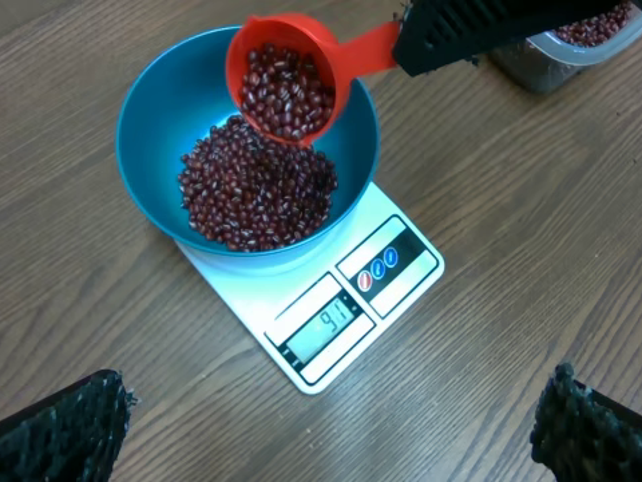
What's the 3D distance point column 407, row 82 to point column 257, row 137? Answer in cm. Number only.
17.2
What's the 3D distance point column 114, row 134 to point column 448, row 249? Answer in cm. Number only.
31.0
What's the 3D distance point column 581, row 240 to point column 270, row 309? Answer in cm. Number only.
28.0
What's the distance to point column 257, row 137 from the camera position? Answer in cm. Number only.
34.3
